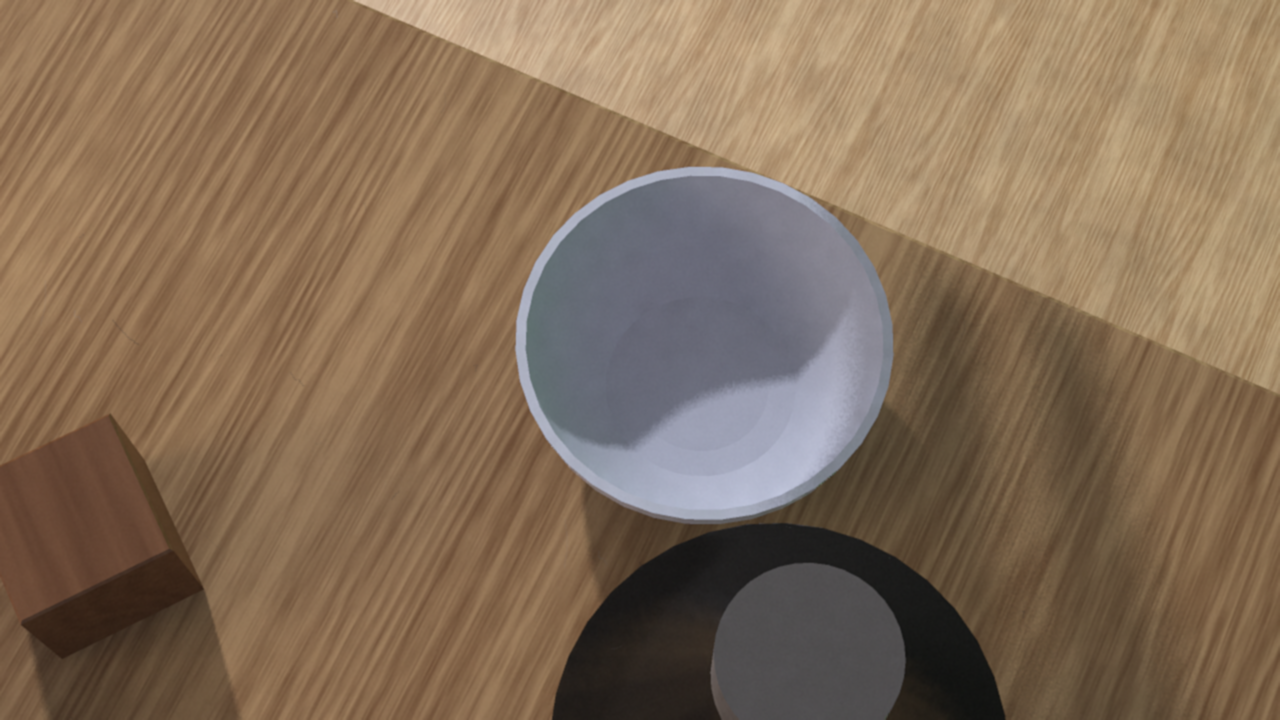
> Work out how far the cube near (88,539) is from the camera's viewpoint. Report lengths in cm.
60.9 centimetres
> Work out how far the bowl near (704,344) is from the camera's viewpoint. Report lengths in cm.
67.6 centimetres
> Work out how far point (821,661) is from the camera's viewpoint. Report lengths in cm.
32.9 centimetres
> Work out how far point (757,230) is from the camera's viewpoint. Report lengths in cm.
66.5 centimetres
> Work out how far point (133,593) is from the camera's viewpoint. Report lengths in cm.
62.4 centimetres
